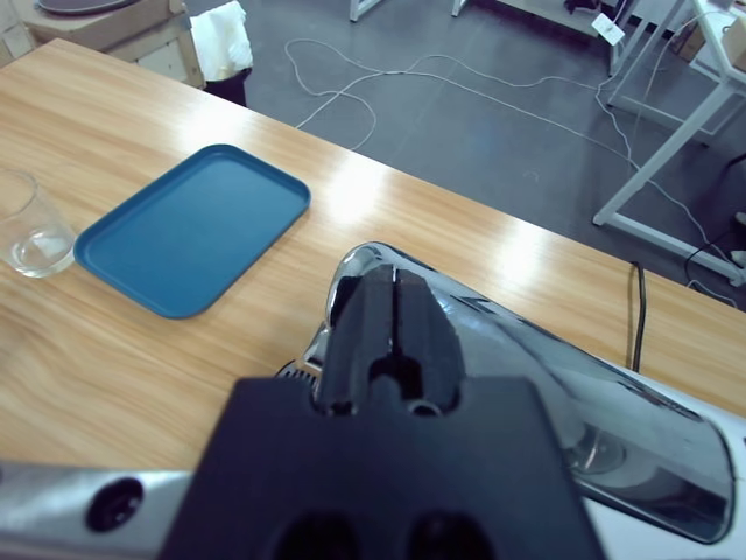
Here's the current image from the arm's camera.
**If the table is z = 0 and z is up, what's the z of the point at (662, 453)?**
Its height is 22.2 centimetres.

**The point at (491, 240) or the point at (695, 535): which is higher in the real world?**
The point at (695, 535) is higher.

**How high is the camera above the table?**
It's 34.2 centimetres up.

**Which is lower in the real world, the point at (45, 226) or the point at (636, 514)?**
The point at (45, 226) is lower.

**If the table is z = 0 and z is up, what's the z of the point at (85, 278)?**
It's 0.0 centimetres up.

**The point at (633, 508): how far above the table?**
Its height is 22.1 centimetres.

